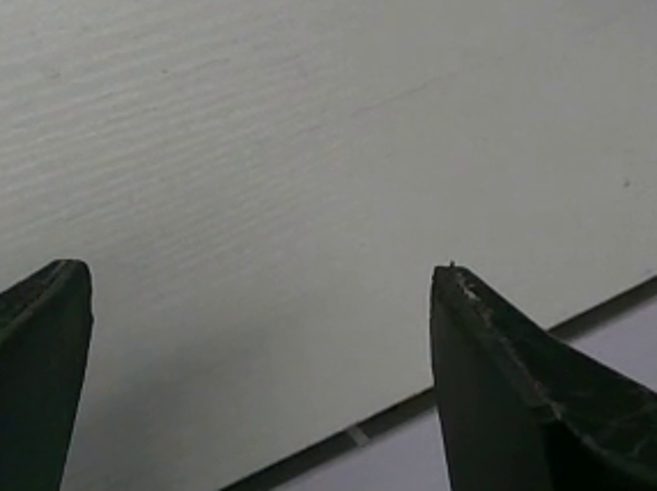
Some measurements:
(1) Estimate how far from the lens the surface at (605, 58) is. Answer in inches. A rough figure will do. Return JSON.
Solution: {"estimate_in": 12}
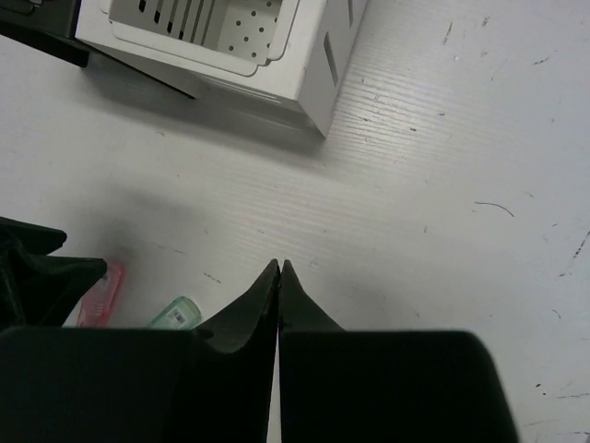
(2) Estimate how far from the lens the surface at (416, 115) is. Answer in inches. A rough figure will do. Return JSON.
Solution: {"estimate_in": 10}
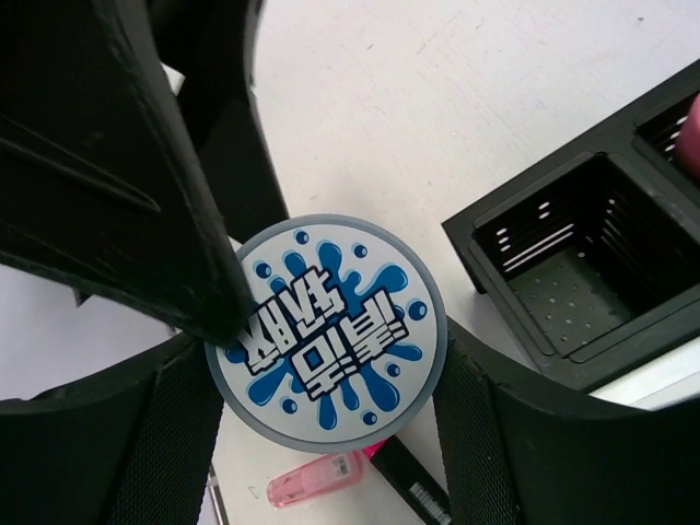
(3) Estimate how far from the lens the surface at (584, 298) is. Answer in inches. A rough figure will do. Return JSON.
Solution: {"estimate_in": 12}
